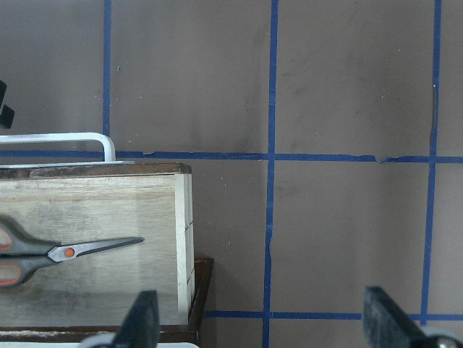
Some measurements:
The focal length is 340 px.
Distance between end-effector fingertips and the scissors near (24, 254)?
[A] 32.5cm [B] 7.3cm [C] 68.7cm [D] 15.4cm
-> A
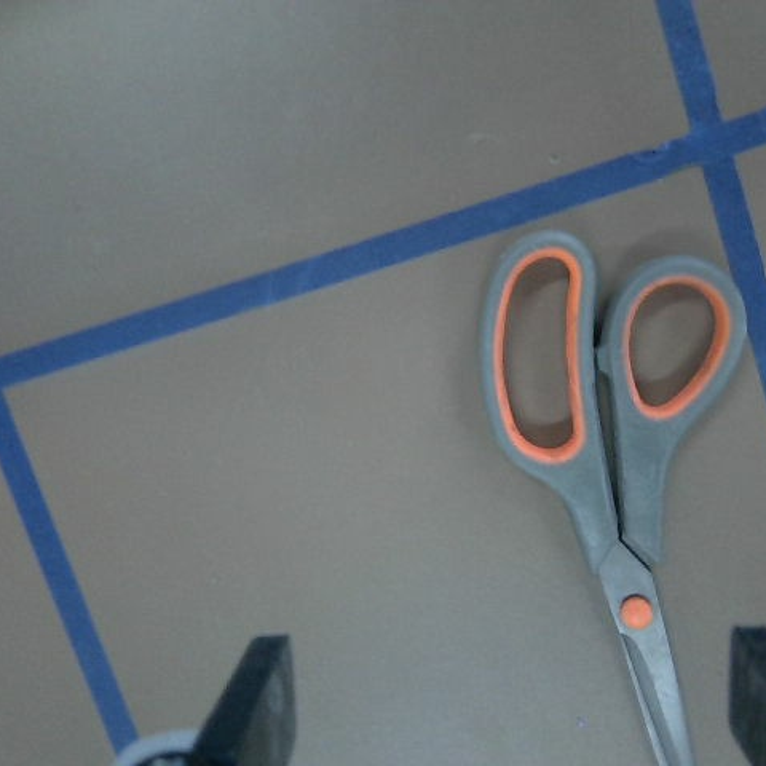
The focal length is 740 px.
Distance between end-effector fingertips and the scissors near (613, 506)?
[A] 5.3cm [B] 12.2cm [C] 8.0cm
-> C
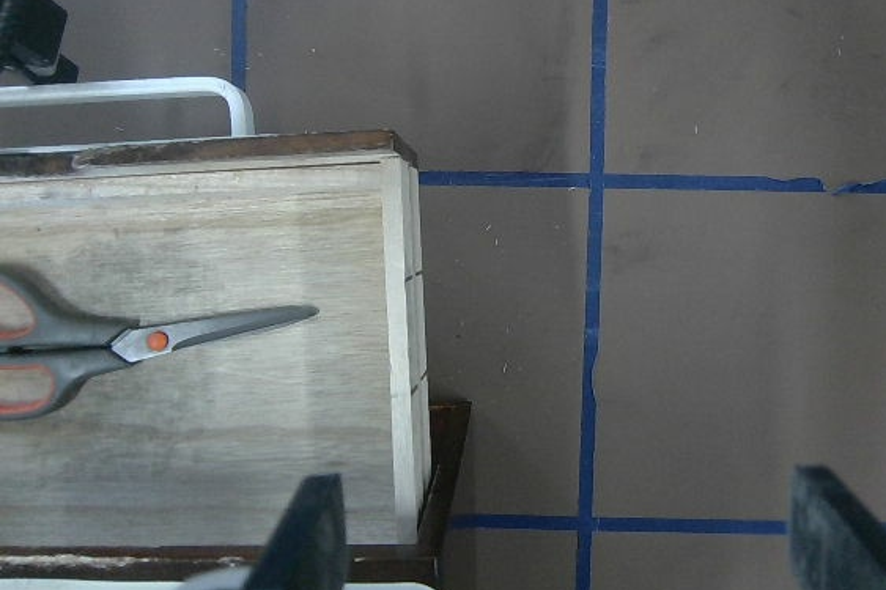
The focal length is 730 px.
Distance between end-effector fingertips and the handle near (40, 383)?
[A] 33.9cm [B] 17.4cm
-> A
